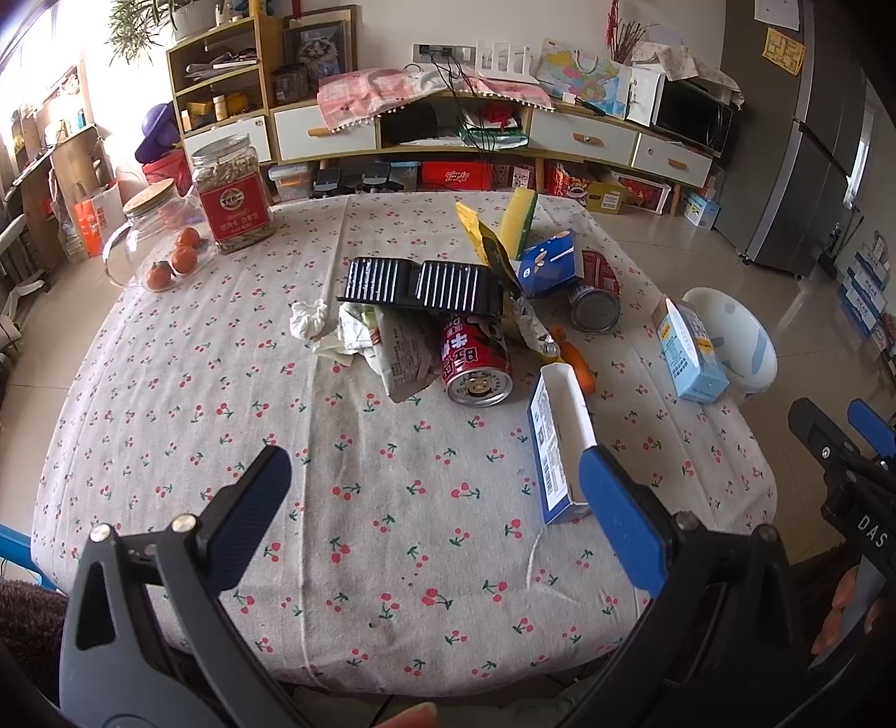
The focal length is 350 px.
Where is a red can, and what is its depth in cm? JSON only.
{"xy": [476, 359], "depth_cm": 23.1}
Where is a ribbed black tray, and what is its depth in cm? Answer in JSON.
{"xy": [420, 283], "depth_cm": 22.1}
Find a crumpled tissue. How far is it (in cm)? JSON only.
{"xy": [308, 320], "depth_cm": 28.7}
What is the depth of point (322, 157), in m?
1.067
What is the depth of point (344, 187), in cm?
111.1
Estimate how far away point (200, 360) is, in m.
0.280
